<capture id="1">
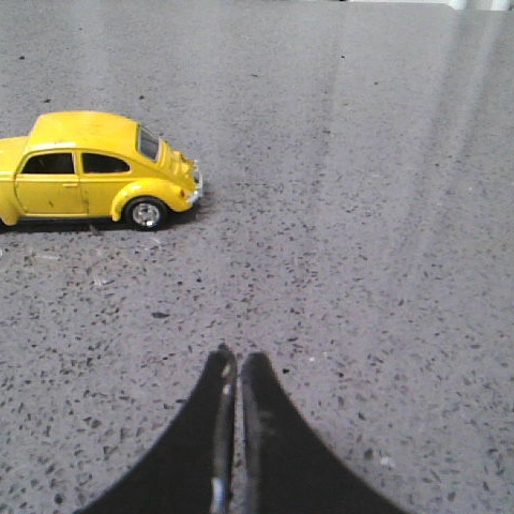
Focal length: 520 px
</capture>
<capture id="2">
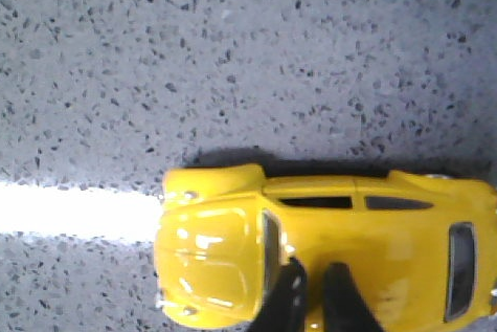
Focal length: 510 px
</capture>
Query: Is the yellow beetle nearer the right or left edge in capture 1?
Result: Left.
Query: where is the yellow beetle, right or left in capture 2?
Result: Right.
